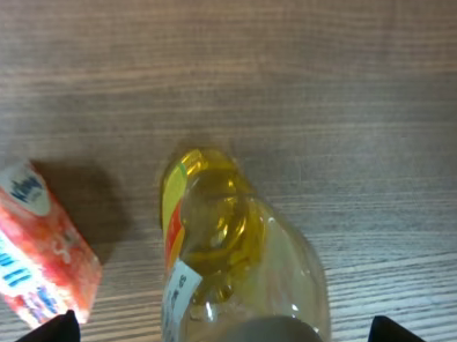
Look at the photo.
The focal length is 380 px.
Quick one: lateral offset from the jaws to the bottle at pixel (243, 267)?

right by 5 mm

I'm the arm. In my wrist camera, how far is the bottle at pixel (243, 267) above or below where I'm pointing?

up by 16 mm

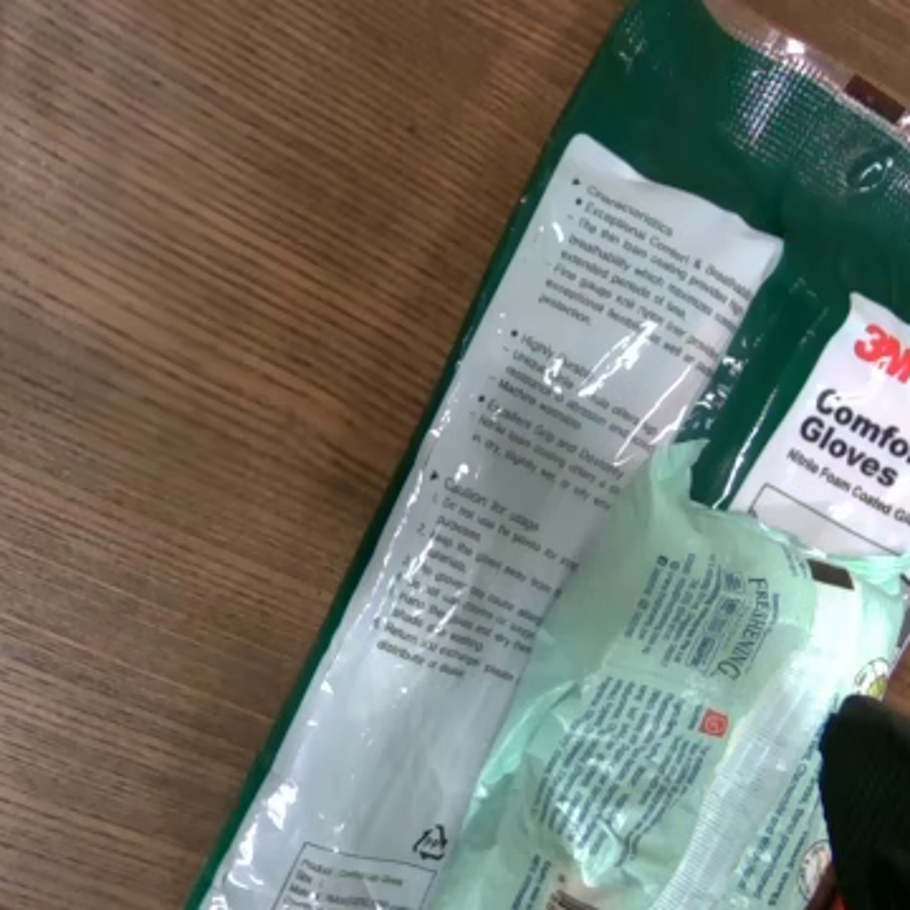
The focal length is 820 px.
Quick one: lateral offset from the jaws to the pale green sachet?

right by 57 mm

